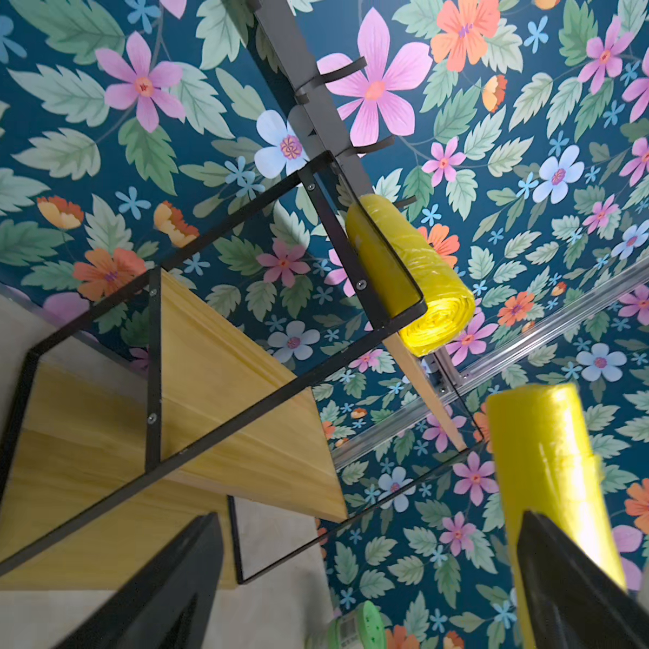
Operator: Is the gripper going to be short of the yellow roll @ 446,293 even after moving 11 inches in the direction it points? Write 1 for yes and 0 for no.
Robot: 0
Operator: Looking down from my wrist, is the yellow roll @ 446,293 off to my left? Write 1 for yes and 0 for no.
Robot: 0
